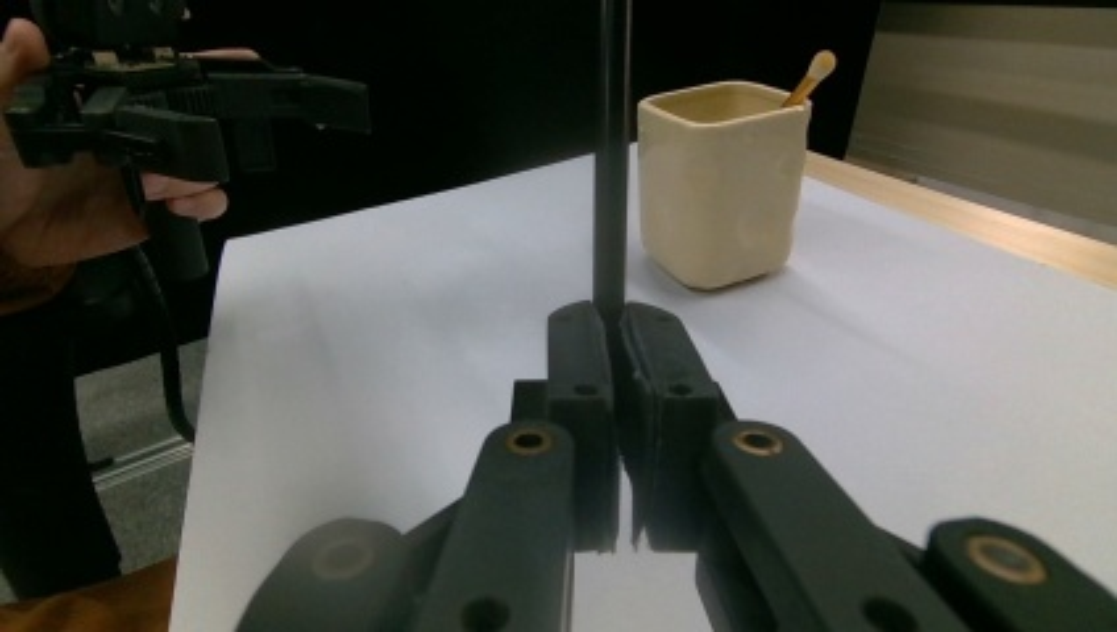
Give me the width of the cream square cup, please. Give it in m. Digits only.
=> 0.098
